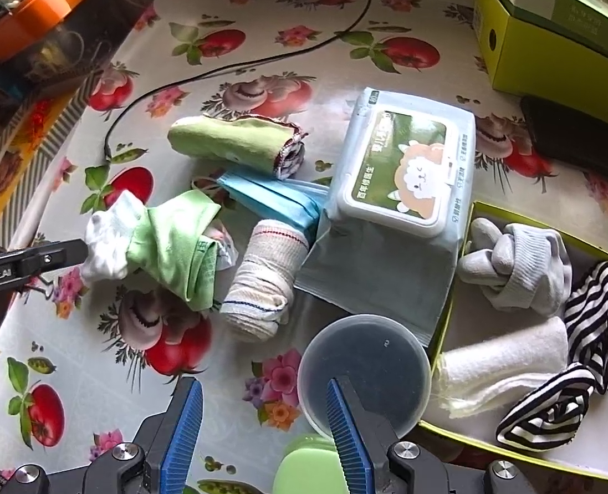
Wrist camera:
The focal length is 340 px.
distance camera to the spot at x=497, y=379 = 177 mm.
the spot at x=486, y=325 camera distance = 202 mm.
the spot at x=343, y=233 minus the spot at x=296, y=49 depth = -166 mm.
